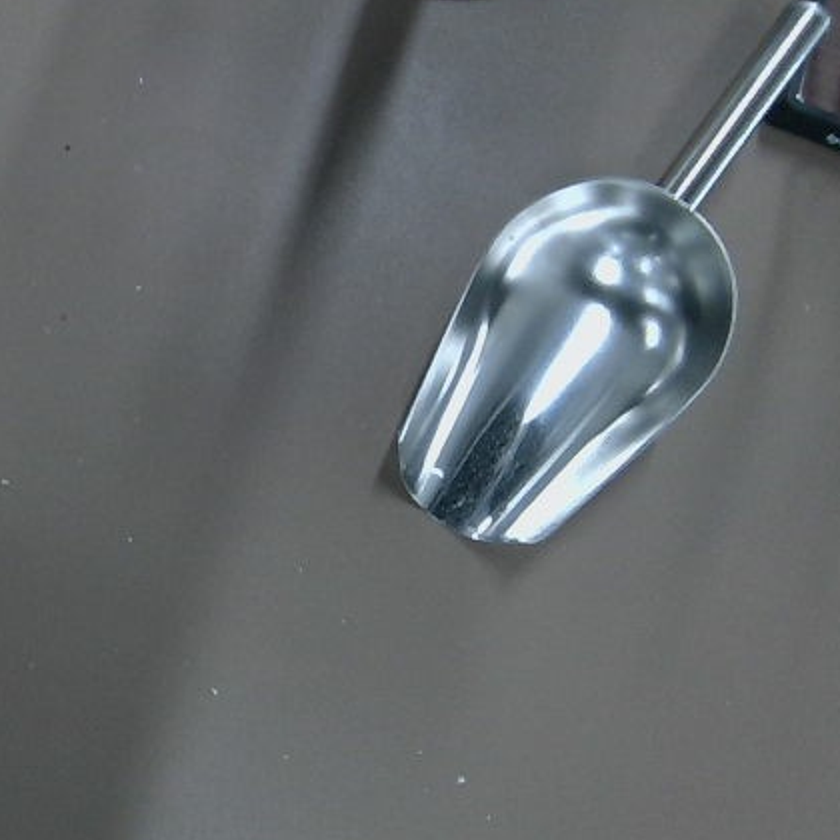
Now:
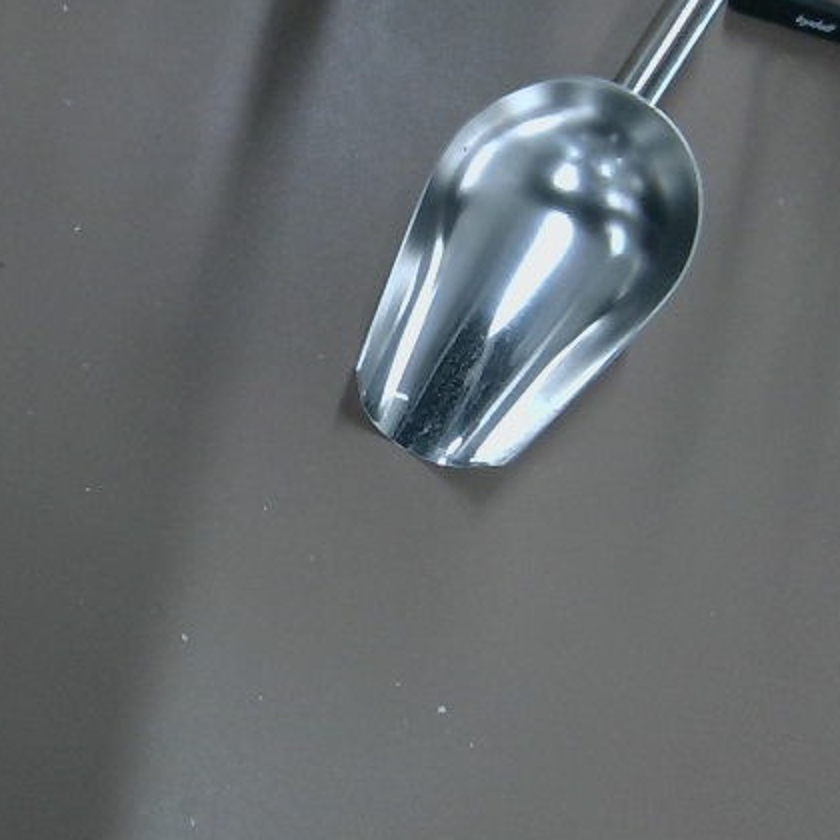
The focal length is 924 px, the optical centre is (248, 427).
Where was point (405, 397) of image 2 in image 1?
[441, 472]
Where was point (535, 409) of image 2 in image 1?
[567, 490]
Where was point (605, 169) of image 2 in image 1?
[643, 266]
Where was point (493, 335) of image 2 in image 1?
[528, 417]
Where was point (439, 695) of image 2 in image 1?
[458, 765]
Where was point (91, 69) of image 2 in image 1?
[160, 139]
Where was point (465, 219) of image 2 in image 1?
[509, 305]
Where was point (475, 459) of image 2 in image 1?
[506, 535]
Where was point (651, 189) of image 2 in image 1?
[686, 287]
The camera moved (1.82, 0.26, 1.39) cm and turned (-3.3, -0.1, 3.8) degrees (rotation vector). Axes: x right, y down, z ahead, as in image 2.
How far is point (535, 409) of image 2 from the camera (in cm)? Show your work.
Match in image 1: (567, 490)
Lens distortion: small
Without the rotation = (567, 490) rotated by (3.3, 0.1, -3.8) degrees = (570, 415)
Disparity in x = 570 - 535 = 35 px
Pixels from centre = 570 - 248 = 322 px
Depth = (focal length * move right - pixels from centre * move ahead) / disparity = (924 * 1.82 - 322 * 1.39) / 35 = (1681.68 - 447.58) / 35 = 1234.1 / 35 = 35.3 cm
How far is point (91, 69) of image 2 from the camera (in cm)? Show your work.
Match in image 1: (160, 139)
Lens distortion: small
Without the rotation = (160, 139) rotated by (3.3, 0.1, -3.8) degrees = (139, 86)
Disparity in x = 139 - 91 = 48 px
Pixels from centre = 139 - 248 = -109 px
Depth = (focal length * move right - pixels from centre * move ahead) / disparity = (924 * 1.82 - (-109) * 1.39) / 48 = (1681.68 - (-151.51)) / 48 = 1833.19 / 48 = 38.2 cm
